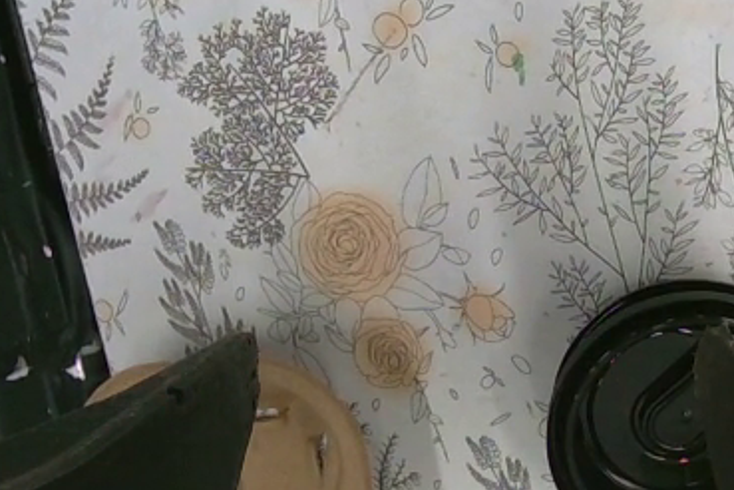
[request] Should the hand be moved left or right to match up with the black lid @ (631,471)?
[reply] right
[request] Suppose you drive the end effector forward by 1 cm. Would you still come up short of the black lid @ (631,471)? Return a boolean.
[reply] true
